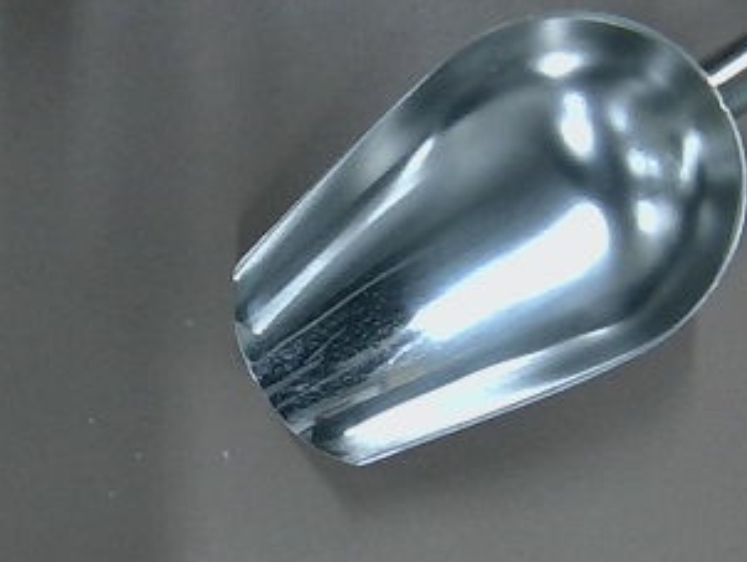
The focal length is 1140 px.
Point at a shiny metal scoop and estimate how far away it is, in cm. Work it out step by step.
Position in the image: (500, 241)
Edge pixels: (588, 13), (711, 292)
Size in the image = sqrt((711 - 588)**2 + (292 - 13)**2) = 305 px
Real size ~ 8.1 cm
Distance from the camera = focal length * real size / size in the image = 1140 * 8.1 / 305 = 30.3 cm
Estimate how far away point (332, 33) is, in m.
0.349
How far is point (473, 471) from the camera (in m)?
0.348
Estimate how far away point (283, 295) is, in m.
0.335
